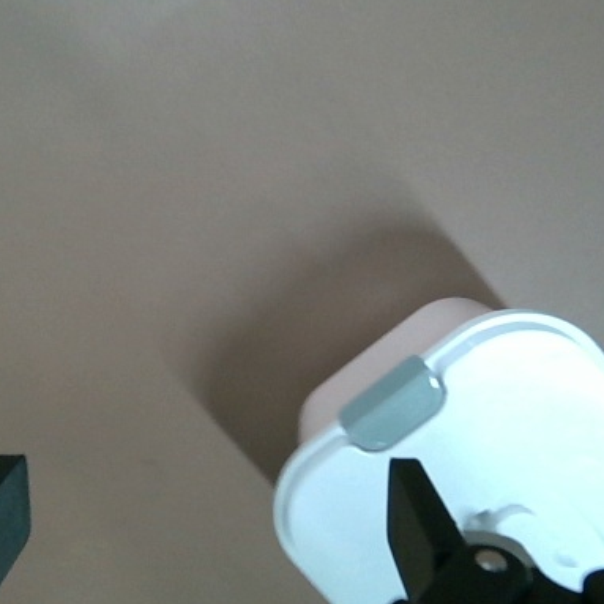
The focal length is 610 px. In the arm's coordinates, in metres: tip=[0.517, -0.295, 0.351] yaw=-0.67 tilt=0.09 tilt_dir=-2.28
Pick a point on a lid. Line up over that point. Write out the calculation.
Lid: pixel (541, 450)
Spot straight below the gripper: (235, 257)
Error right in the picture ≈ 0.193 m
Error up in the picture ≈ -0.101 m
Picture right, in the arm's axes = (cos(yaw), sin(yaw)) = (cos(-0.67), sin(-0.67)) = (0.784, -0.621)
Picture up, in the arm's axes = (-sin(yaw), cos(yaw)) = (0.621, 0.784)
Move = error right * picture right + error up * picture up = 0.193 * (0.784, -0.621) + (-0.101) * (0.621, 0.784) = (0.089, -0.199) m
Target = tip + move = (0.517, -0.295) + (0.089, -0.199) = (0.606, -0.494) m
Distance to move = sqrt(0.089^2 + (-0.199)^2) = 0.218 m
Already lined up (within 0.02 m)? 0.218 >= 0.02, so no
